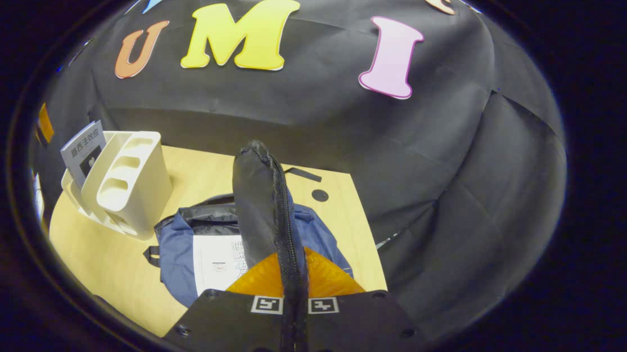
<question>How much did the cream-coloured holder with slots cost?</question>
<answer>I can't tell from the photo.</answer>
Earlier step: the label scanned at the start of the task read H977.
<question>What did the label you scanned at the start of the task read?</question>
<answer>The label I scanned at the start read H977.</answer>
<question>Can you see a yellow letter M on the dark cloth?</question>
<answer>Yes, I can see a yellow letter M on the dark cloth.</answer>
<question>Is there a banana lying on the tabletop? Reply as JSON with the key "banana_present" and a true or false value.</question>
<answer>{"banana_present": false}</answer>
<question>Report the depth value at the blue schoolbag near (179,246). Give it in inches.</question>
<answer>About 11.0 inches</answer>
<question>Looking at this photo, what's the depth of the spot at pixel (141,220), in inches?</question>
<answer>About 10.2 inches</answer>
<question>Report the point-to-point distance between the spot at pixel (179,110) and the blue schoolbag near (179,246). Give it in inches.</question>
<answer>About 21.0 inches</answer>
